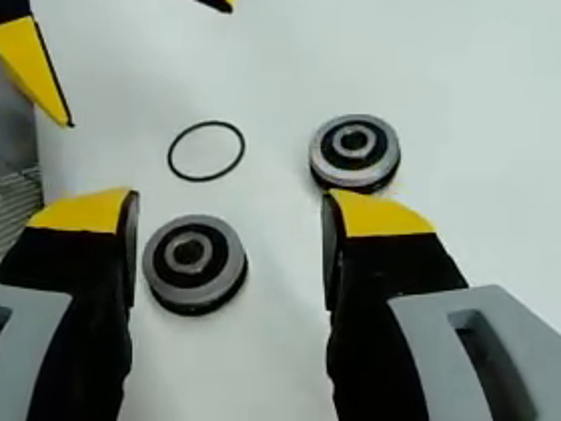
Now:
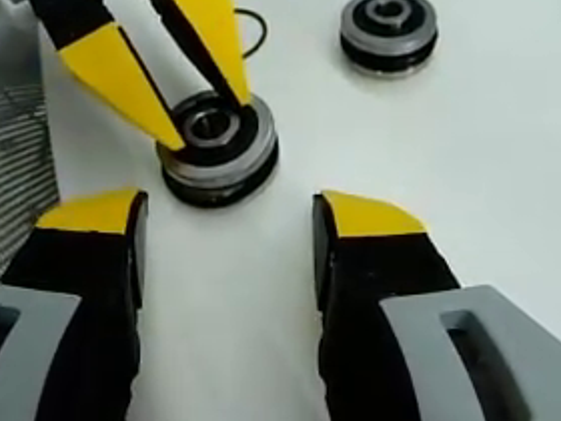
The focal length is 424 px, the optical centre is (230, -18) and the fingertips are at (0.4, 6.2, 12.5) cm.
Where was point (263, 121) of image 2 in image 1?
[232, 249]
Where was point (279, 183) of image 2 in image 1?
[250, 294]
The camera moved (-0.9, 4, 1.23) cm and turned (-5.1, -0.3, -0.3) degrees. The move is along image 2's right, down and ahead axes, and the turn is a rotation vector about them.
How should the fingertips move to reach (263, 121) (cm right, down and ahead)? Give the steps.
Match in image 1: (232, 249)
Lens distortion: too large to triangulate
Depth by eye ≈ 13.7 cm
Right of the camera ≈ 1.1 cm
Down from the camera ≈ 4.7 cm
From the fingertips = (right, down, depth) - fingertips = (1.1, 4.7, 13.7) - (0.4, 6.2, 12.5) = (0.7, -1.5, 1.2) cm
Between the fingers? maybe
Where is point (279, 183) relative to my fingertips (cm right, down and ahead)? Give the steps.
Match in image 1: (250, 294)
Lens distortion: too large to triangulate
Depth by eye ≈ 13.2 cm
Right of the camera ≈ 1.6 cm
Down from the camera ≈ 6.8 cm
From the fingertips = (right, down, depth) - fingertips = (1.6, 6.8, 13.2) - (0.4, 6.2, 12.5) = (1.2, 0.6, 0.7) cm
Between the fingers? maybe
